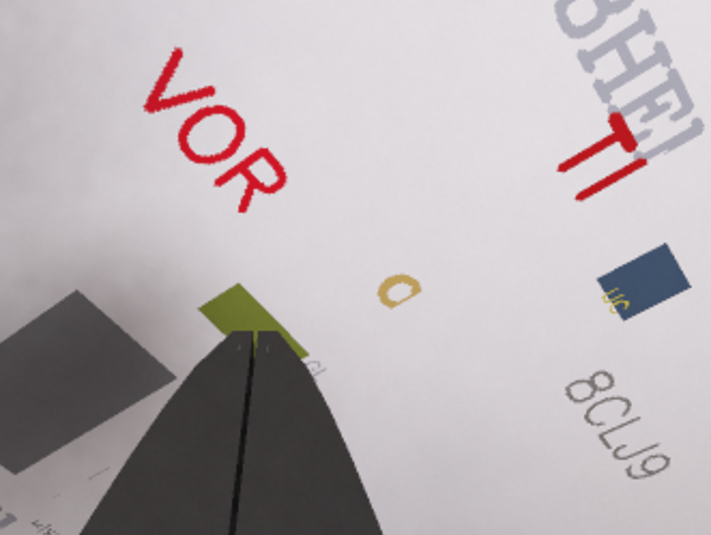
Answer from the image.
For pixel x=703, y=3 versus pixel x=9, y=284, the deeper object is pixel x=9, y=284.
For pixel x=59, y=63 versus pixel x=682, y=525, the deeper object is pixel x=682, y=525.
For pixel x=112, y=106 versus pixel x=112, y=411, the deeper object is pixel x=112, y=411.
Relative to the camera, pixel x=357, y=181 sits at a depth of twenty-five centimetres.
